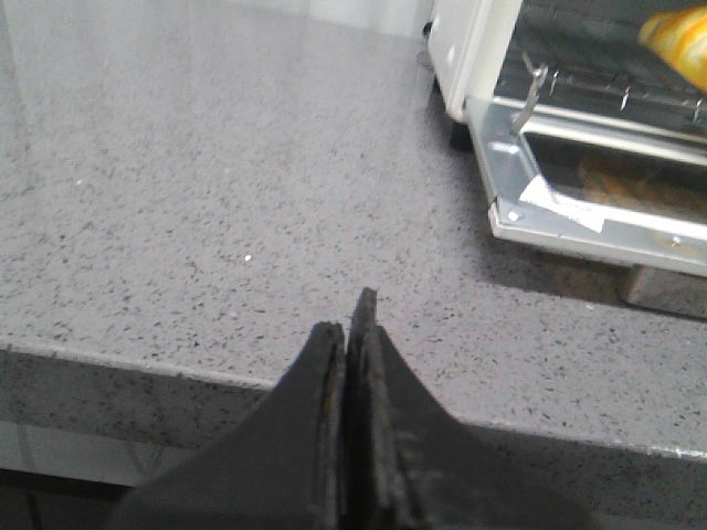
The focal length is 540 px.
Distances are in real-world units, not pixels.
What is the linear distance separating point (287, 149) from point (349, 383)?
9.89 inches

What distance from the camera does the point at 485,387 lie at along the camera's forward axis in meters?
0.20

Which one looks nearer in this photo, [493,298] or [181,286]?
[181,286]

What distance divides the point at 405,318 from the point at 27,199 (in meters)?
0.18

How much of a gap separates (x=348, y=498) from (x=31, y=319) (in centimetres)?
14.5

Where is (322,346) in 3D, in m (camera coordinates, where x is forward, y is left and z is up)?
(0.108, 0.006, -0.021)

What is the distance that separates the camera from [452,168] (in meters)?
0.36

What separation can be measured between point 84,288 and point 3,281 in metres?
0.03

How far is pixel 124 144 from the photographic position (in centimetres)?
31.0

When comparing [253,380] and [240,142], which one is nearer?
[253,380]

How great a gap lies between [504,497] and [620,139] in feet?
1.11

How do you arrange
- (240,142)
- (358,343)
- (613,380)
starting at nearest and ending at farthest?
(358,343) → (613,380) → (240,142)

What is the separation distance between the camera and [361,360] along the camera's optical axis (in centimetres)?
10.6

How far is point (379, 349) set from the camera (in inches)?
4.11

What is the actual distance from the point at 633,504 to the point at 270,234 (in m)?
0.18

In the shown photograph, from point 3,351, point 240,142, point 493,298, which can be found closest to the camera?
point 3,351

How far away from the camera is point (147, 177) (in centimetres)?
28.3

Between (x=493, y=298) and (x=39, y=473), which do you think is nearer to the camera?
(x=39, y=473)

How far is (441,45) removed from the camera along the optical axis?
44.5 cm

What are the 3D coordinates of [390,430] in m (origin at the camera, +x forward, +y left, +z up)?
(0.075, -0.005, -0.026)

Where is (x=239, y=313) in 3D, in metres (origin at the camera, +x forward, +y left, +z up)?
(0.207, 0.044, -0.028)

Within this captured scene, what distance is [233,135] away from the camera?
347mm

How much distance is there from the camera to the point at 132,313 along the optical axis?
197 millimetres
